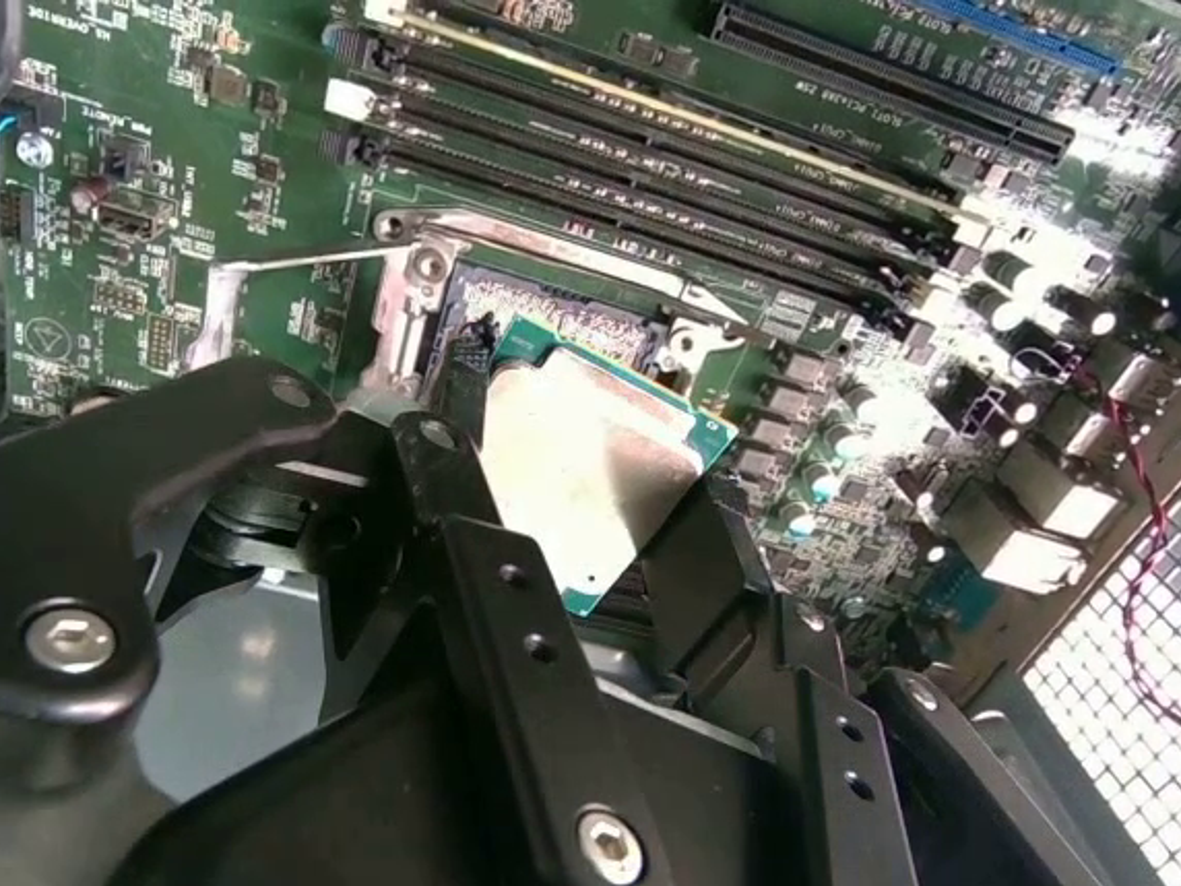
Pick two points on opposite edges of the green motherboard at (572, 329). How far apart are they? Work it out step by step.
Actual size ≈ 30.9 cm
Edge pixels: (9, 329), (1165, 329)
Size in the image = 1165 - 9 = 1156 px
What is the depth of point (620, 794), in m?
0.07
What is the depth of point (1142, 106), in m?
0.19
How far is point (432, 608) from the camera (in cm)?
9.0
